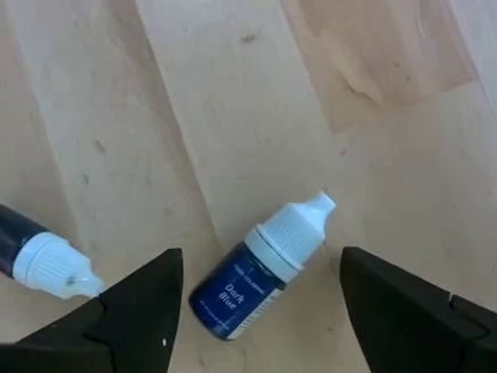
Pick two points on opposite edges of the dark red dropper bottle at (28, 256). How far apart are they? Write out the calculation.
True size ≈ 1.7 cm
Endpoints: (16, 279), (44, 228)
Size in pixels = sqrt((44 - 16)^2 + (279 - 228)^2) = 58 px
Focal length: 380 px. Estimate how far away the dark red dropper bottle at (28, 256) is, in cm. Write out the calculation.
Distance from the camera = focal length * true size / size in pixels = 380 * 1.7 / 58 = 11.1 cm
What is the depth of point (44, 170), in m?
0.131
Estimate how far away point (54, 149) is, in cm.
13.0
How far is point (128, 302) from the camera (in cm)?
7.1
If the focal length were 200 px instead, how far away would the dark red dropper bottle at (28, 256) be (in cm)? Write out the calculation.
Distance from the camera = focal length * true size / size in pixels = 200 * 1.7 / 58 = 5.9 cm
